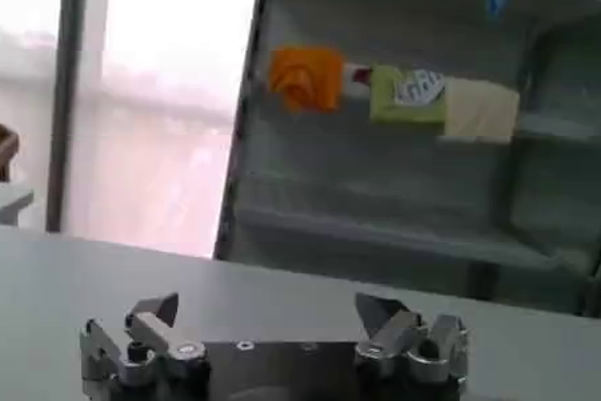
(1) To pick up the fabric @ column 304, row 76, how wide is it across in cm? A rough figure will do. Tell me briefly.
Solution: Around 18 cm, I'd say.
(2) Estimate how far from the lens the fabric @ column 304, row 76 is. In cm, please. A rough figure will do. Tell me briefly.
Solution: Around 108 cm.
